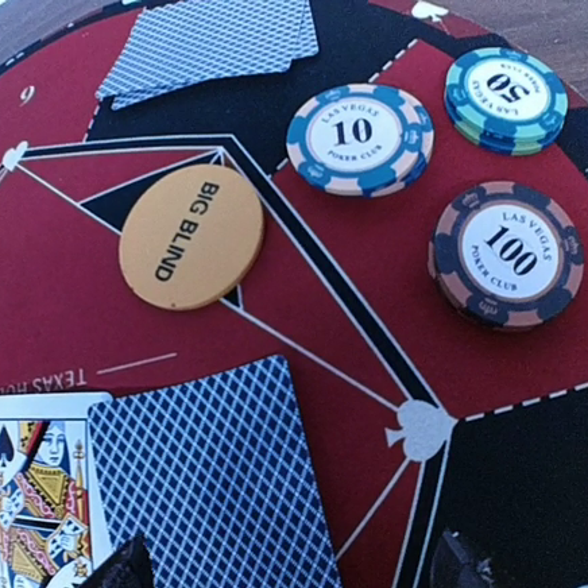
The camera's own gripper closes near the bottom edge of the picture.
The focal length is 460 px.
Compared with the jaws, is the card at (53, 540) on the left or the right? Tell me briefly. Pretty sure it's left.
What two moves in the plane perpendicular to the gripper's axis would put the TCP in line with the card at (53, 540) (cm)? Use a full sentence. Move the gripper 7.5 cm to the left and 2.4 cm down.
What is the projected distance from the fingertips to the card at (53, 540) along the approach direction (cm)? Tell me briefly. 1.9 cm in the pointing direction.
